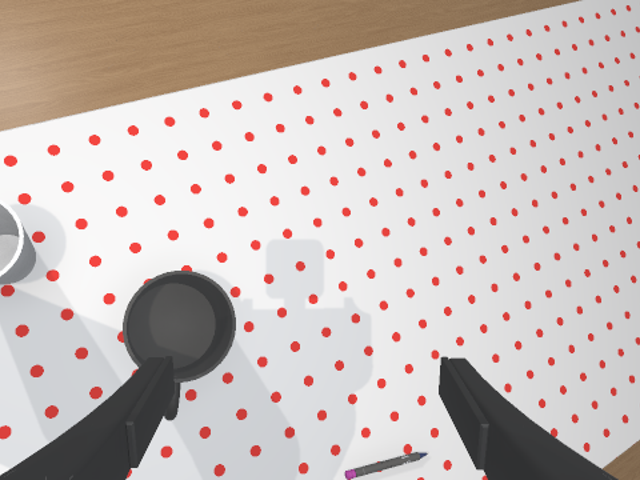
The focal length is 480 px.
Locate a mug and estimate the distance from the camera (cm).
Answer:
[180, 326], 48.1 cm

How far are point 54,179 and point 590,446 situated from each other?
72.9 centimetres

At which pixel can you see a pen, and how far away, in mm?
(384,464), 530 mm

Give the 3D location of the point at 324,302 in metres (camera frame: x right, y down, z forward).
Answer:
(0.005, 0.071, 0.546)

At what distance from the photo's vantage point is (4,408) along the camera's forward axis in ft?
1.370

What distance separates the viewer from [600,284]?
702mm

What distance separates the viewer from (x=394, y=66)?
0.637 metres

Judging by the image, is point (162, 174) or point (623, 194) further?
point (623, 194)

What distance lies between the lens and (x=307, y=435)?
0.513 metres

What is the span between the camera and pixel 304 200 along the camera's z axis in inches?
21.97

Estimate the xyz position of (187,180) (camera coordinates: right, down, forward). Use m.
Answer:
(-0.145, -0.065, 0.512)

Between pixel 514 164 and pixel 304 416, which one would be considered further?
pixel 514 164

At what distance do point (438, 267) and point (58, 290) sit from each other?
0.432 metres

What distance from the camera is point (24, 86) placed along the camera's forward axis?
3.859ft

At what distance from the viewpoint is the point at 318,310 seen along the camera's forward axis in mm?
541

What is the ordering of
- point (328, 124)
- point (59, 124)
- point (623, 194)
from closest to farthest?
point (59, 124), point (328, 124), point (623, 194)

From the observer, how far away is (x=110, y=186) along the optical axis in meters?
0.482

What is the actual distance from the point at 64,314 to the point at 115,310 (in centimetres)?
4.6

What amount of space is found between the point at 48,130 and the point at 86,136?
1.38 inches
